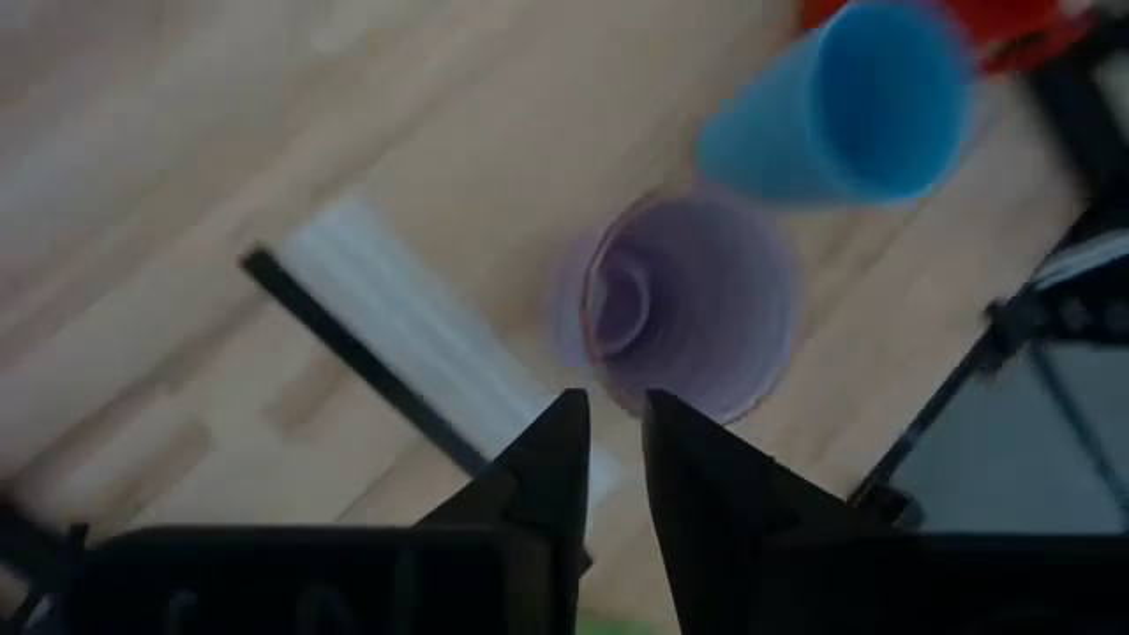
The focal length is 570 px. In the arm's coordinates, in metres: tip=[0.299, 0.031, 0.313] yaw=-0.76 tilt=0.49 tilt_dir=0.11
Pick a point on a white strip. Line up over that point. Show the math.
White strip: at (343, 256)
Going straight down, the gripper lands at: (471, 371)
Gap right in the picture ≈ -0.058 m
Gap up in the picture ≈ 0.052 m
Picture right, in the arm's axes = (cos(yaw), sin(yaw)) = (cos(-0.76), sin(-0.76)) = (0.725, -0.689)
Picture up, in the arm's axes = (-sin(yaw), cos(yaw)) = (0.689, 0.725)
Move = gap right × picture right + gap up × picture up = -0.058 × (0.725, -0.689) + 0.052 × (0.689, 0.725) = (-0.006, 0.078) m
New position = tip + move = (0.299, 0.031) + (-0.006, 0.078) = (0.293, 0.109) m
Distance to move = √((-0.006)² + 0.078²) = 0.078 m
Lined up to begin with (within 0.02 m)? 0.078 ≥ 0.02, so no
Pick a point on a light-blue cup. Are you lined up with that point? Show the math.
Light-blue cup: at (840, 129)
Going straight down, the gripper lands at: (471, 371)
Gap right in the picture ≈ 0.164 m
Gap up in the picture ≈ 0.115 m
Picture right, in the arm's axes = (cos(yaw), sin(yaw)) = (cos(-0.76), sin(-0.76)) = (0.725, -0.689)
Picture up, in the arm's axes = (-sin(yaw), cos(yaw)) = (0.689, 0.725)
Move = gap right × picture right + gap up × picture up = 0.164 × (0.725, -0.689) + 0.115 × (0.689, 0.725) = (0.198, -0.030) m
New position = tip + move = (0.299, 0.031) + (0.198, -0.030) = (0.497, 0.001) m
Distance to move = √(0.198² + (-0.030)²) = 0.200 m
Lined up (within 0.02 m)? 0.200 ≥ 0.02, so no
